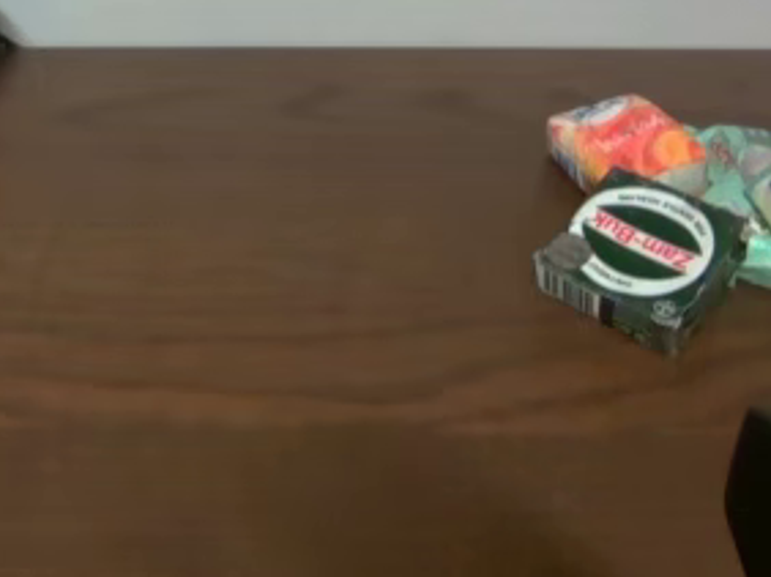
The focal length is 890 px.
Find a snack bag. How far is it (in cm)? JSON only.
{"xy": [616, 132], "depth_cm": 43.8}
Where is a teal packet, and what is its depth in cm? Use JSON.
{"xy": [745, 149], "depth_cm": 42.8}
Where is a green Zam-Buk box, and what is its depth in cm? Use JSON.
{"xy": [641, 263], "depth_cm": 35.7}
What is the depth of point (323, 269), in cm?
40.1
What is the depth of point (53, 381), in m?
0.344
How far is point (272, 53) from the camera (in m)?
0.612
